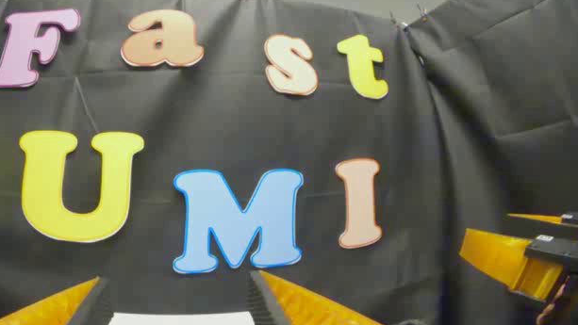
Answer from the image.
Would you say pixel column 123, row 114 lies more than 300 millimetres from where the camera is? yes
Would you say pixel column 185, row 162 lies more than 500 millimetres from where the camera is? yes
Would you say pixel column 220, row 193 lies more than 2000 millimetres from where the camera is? no
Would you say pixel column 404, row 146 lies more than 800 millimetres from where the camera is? yes
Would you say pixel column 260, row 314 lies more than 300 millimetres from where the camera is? no
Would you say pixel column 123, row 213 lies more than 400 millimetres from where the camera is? yes
